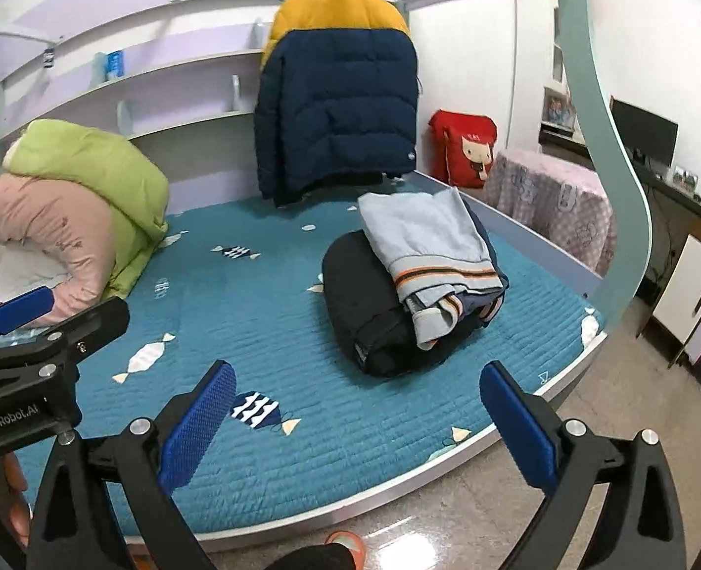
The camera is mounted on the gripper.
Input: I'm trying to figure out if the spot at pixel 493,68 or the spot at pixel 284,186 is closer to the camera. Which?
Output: the spot at pixel 284,186
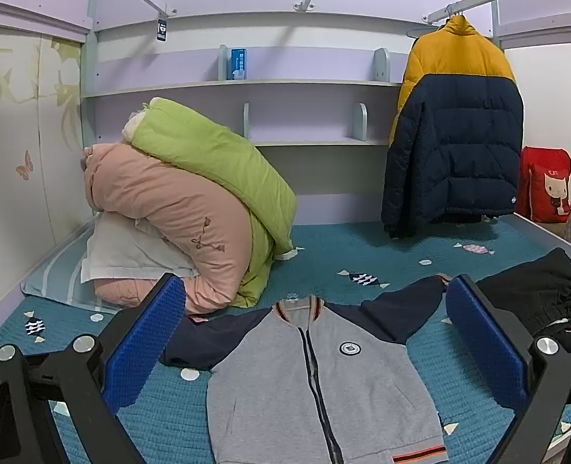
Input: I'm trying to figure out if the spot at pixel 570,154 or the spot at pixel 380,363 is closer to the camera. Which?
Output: the spot at pixel 380,363
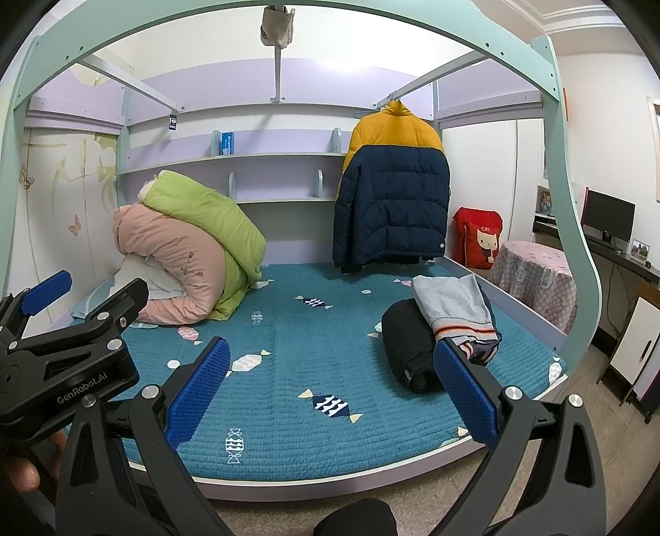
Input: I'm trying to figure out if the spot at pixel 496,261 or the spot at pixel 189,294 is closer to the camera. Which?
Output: the spot at pixel 189,294
